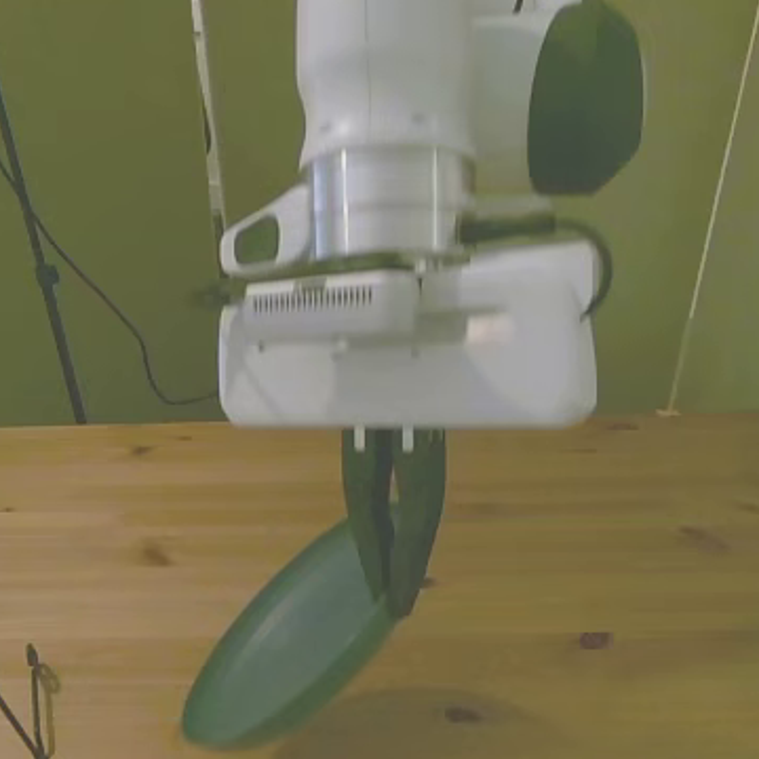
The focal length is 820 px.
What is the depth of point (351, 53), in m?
0.363
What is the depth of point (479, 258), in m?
0.364
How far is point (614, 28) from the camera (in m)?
0.416
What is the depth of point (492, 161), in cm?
44.6
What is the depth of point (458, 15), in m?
0.370
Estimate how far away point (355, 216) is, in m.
0.368
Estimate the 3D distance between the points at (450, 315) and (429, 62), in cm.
11.2
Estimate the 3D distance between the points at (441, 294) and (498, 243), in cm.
3.4
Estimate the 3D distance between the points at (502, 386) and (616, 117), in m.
0.174
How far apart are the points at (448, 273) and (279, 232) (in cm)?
8.8
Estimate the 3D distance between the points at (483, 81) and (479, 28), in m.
0.033
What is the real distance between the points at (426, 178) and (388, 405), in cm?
10.5
